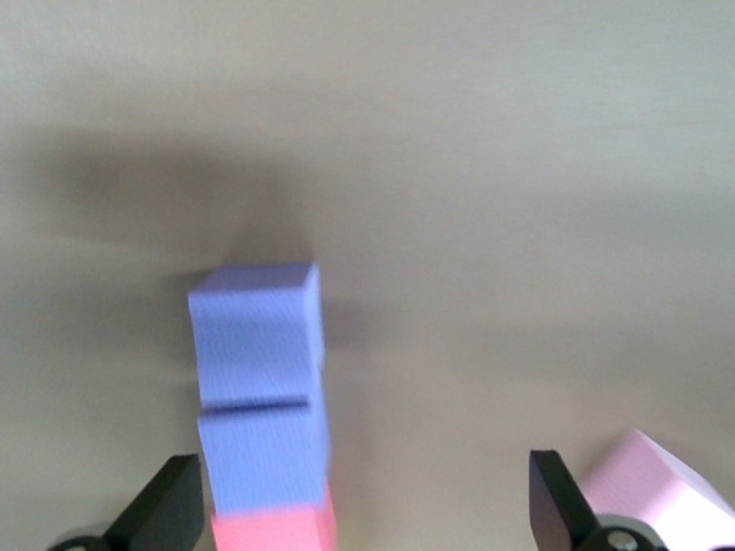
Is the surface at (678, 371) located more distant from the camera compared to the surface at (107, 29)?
yes
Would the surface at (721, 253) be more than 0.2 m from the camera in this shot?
yes
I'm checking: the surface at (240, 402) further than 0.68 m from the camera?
no
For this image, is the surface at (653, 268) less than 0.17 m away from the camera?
no
